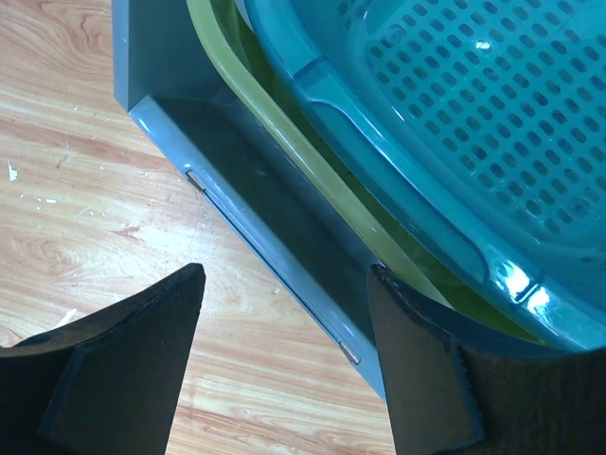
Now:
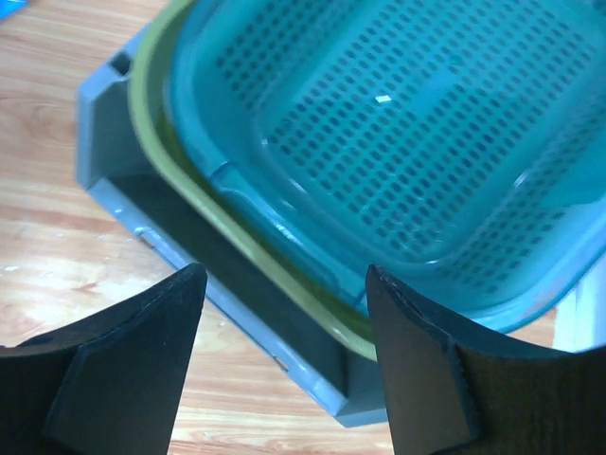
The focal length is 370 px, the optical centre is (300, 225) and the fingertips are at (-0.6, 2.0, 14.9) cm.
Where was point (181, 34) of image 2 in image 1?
out of view
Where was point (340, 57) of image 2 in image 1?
out of view
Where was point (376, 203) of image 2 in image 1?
[499, 160]
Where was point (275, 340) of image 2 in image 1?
[342, 322]
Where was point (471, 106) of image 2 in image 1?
out of view
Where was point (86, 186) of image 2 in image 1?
[127, 106]
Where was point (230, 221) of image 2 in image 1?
[310, 151]
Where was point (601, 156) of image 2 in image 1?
out of view
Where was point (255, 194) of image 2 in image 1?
[355, 110]
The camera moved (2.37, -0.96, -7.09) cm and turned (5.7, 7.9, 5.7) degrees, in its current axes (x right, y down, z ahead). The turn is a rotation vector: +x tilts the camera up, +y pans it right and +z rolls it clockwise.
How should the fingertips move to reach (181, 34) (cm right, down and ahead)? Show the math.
In image 1: out of view, so can't triangulate
Depth ≈ 21.8 cm
Right of the camera ≈ -7.1 cm
Down from the camera ≈ -11.4 cm
Offset = (right, down, depth) − fingertips = (-7.1, -11.4, 21.8) − (-0.6, 2.0, 14.9) = (-6.5, -13.4, 6.9) cm
Would closing now pinch that exact spot? no
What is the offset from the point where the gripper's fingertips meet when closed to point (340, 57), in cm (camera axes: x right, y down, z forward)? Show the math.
In image 1: out of view, so can't triangulate
Depth ≈ 32.8 cm
Right of the camera = (x − centre x) × depth ÷ focal length = (340 − 300) × 32.8 ÷ 370 = 3.5 cm
Down from the camera = (y − centre y) × depth ÷ focal length = (57 − 225) × 32.8 ÷ 370 = -14.9 cm
Offset = (right, down, depth) − fingertips = (3.5, -14.9, 32.8) − (-0.6, 2.0, 14.9) = (4.1, -16.9, 17.9) cm
Would closing now pinch that exact spot? no
